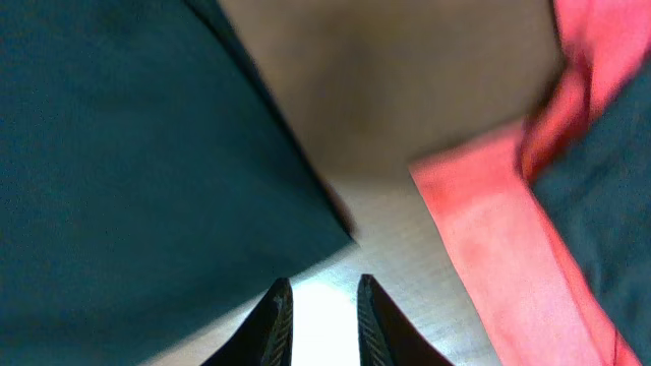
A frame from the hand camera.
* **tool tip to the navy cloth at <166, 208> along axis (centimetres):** 8
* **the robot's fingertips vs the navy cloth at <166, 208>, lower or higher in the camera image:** lower
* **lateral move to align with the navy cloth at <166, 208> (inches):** left: 3
